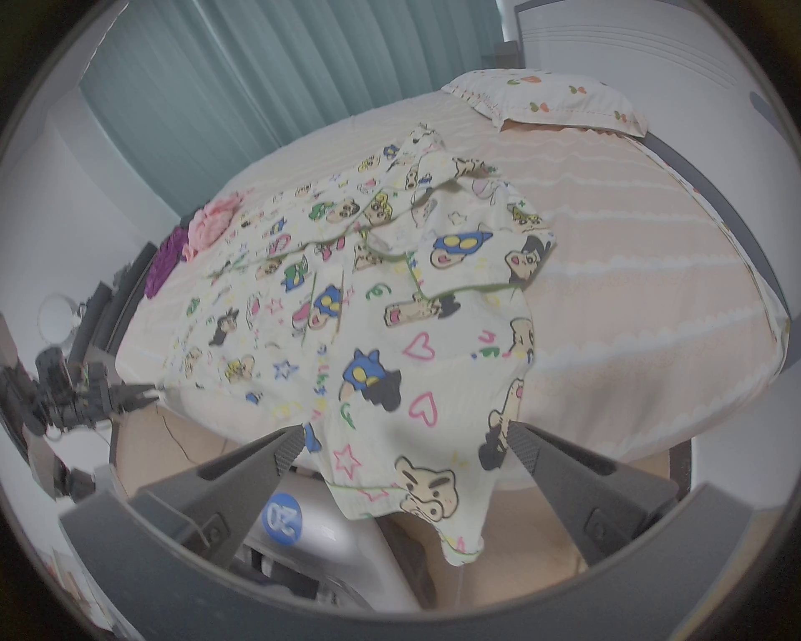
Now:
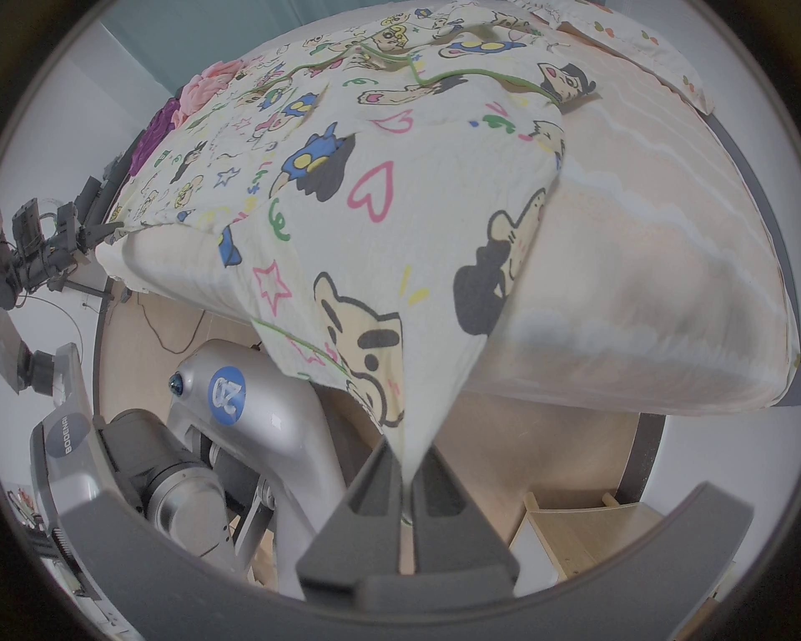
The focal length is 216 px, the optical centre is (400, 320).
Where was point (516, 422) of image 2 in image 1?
hidden
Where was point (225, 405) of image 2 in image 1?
[282, 527]
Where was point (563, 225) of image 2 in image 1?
[531, 404]
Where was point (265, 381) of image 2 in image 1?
[316, 501]
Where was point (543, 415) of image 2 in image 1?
hidden
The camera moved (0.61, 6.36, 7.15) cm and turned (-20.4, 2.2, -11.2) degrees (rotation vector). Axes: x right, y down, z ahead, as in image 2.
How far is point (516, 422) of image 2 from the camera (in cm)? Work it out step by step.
Same point in image 1: hidden, so can't triangulate
Depth by eye ≈ 43.0 cm
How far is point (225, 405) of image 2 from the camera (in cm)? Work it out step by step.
Same point in image 1: (282, 527)
Lens distortion: too large to triangulate
Depth by eye ≈ 27.4 cm
